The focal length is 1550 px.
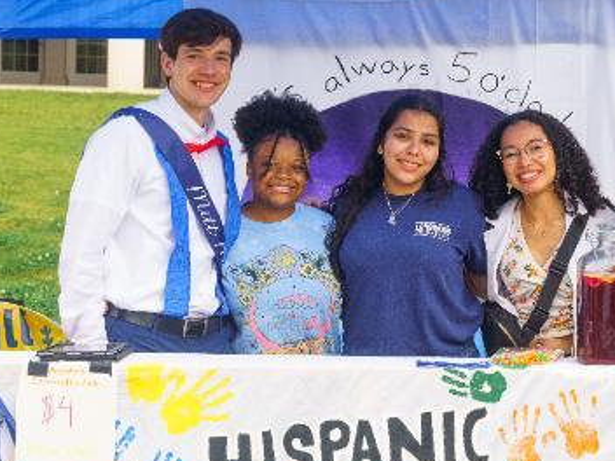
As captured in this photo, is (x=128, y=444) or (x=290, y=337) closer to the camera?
(x=128, y=444)

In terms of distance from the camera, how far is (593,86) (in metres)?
5.40

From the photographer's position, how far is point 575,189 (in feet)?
13.6

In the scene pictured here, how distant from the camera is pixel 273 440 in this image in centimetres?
341

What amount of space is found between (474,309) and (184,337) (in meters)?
0.75

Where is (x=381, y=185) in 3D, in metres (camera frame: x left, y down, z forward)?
(-0.20, -0.12, 4.14)

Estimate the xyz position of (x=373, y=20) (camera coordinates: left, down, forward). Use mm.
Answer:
(-231, -740, 5440)

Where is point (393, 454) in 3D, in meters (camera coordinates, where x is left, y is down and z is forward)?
(-0.19, 0.50, 3.42)

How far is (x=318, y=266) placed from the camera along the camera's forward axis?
406 cm

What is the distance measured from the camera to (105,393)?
3.38 meters

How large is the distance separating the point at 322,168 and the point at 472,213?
50.8 inches

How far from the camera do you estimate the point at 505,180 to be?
4184 mm

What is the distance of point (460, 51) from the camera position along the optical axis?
17.8ft

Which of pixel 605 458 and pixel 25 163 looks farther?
pixel 25 163

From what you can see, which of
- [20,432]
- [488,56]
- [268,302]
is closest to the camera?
[20,432]

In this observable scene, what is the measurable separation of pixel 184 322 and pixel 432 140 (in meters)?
0.80

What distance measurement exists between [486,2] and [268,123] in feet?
3.68

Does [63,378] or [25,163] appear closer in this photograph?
[63,378]

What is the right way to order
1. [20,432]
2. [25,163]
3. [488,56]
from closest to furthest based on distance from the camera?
[20,432], [488,56], [25,163]

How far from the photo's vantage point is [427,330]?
3.86m

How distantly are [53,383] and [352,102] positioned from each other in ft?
7.56

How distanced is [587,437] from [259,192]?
1.24 m

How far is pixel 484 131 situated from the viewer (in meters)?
5.41
